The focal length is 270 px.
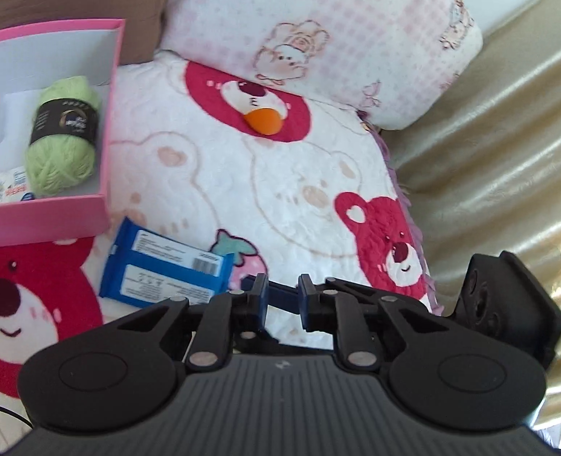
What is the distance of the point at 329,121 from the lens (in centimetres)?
47.5

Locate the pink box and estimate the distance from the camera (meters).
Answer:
(79,215), 0.165 meters

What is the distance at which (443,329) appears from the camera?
0.231 ft

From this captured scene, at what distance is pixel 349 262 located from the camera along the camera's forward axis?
15.22 inches

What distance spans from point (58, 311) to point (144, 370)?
0.743ft

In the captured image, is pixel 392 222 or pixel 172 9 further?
pixel 392 222

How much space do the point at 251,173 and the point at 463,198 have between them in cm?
62.5

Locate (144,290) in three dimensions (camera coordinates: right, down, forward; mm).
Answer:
(-132, 62, 235)

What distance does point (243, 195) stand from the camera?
33.4cm

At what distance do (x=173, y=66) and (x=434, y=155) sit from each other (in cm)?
76.8

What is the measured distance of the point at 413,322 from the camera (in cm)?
8.1

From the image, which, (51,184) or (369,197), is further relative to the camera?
(369,197)

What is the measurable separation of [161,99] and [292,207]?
0.766 feet

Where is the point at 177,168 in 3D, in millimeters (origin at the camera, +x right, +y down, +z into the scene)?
(-122, -69, 296)

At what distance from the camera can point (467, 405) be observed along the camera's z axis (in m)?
0.038

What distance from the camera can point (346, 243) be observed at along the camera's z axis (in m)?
0.396

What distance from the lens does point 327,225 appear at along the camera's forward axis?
39.1 cm

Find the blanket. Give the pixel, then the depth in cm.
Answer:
[300,168], 39.9 cm

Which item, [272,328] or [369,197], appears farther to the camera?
[369,197]
